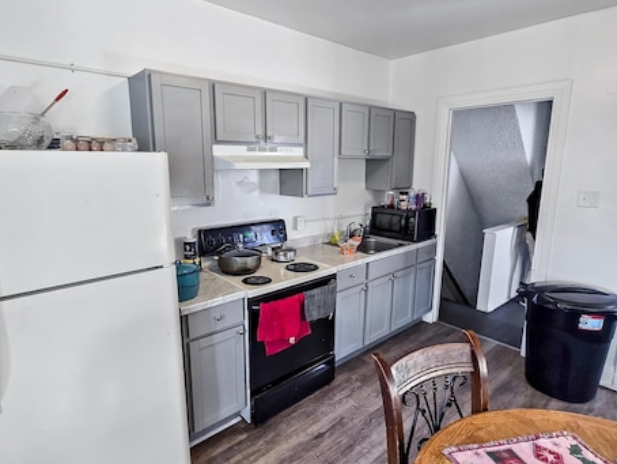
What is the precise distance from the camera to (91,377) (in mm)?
1344

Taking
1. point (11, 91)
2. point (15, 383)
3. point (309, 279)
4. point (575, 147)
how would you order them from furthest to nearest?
point (575, 147) → point (309, 279) → point (11, 91) → point (15, 383)

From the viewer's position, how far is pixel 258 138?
2.34m

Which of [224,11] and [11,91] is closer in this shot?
[11,91]

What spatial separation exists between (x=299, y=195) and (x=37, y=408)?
2.00 meters

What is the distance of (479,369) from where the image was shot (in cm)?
132

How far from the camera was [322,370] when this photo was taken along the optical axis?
2.51 metres

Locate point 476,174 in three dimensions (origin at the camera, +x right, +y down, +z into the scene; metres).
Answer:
(2.10, -0.73, 4.51)

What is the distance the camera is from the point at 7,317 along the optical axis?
1.13 metres

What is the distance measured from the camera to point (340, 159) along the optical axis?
329 cm

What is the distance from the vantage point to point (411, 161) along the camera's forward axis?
363cm

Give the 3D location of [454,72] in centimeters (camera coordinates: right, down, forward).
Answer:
(132, -147, 325)

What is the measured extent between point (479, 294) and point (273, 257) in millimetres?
2687

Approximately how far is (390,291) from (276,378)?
4.33 ft

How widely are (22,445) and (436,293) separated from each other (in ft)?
11.4

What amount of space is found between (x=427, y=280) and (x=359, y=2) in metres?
2.50

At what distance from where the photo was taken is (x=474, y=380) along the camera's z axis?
133cm

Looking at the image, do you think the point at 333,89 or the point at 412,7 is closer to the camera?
the point at 412,7

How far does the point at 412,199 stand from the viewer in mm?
3482

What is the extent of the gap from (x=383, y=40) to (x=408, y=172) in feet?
4.14

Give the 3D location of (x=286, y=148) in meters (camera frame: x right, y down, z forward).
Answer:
(-0.17, -0.60, 2.45)

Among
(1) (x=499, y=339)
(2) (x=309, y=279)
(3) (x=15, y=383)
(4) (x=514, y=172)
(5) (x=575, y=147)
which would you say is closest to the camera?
(3) (x=15, y=383)

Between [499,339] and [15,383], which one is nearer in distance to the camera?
[15,383]
